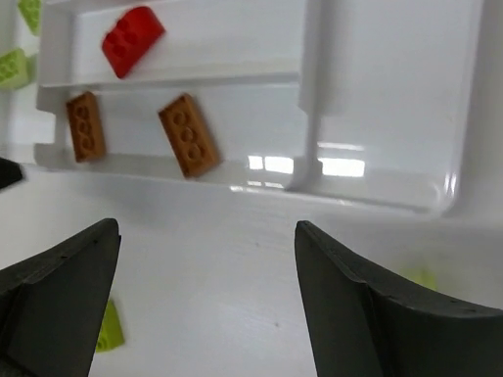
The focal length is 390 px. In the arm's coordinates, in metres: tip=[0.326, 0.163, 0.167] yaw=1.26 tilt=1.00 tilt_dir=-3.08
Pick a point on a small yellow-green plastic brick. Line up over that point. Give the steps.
Small yellow-green plastic brick: at (29, 3)
Where the gripper would land: (316, 211)
Offset right in the picture ≈ -0.291 m
Offset up in the picture ≈ 0.212 m
Picture right, in the arm's axes = (cos(yaw), sin(yaw)) = (cos(1.26), sin(1.26)) = (0.306, 0.952)
Picture up, in the arm's axes = (-sin(yaw), cos(yaw)) = (-0.952, 0.306)
Move = offset right × picture right + offset up × picture up = -0.291 × (0.306, 0.952) + 0.212 × (-0.952, 0.306) = (-0.291, -0.212) m
Goal = tip + move = (0.326, 0.163) + (-0.291, -0.212) = (0.035, -0.049) m
Distance to move = √((-0.291)² + (-0.212)²) = 0.360 m
Lined up before moving (within 0.02 m)? 0.360 ≥ 0.02, so no
